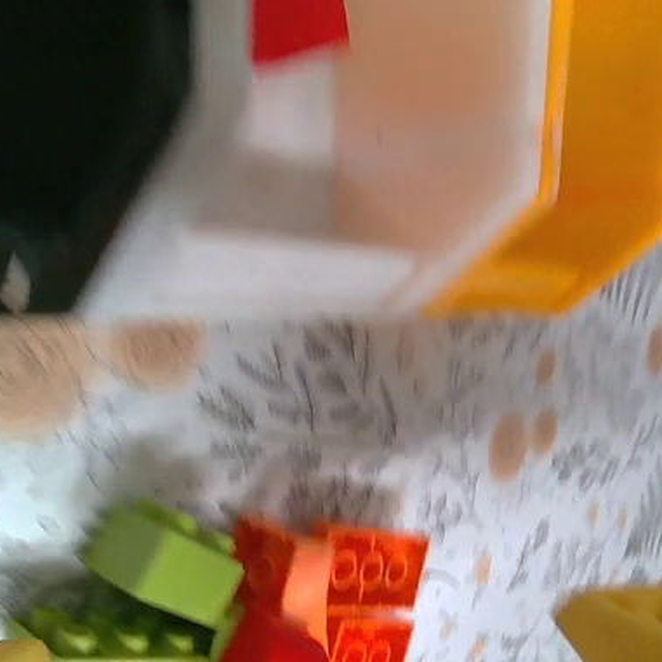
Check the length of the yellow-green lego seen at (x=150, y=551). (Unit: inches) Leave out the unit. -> 1.7
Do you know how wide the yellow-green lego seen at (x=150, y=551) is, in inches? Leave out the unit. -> 1.0
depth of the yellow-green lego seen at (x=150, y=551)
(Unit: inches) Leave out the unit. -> 7.1
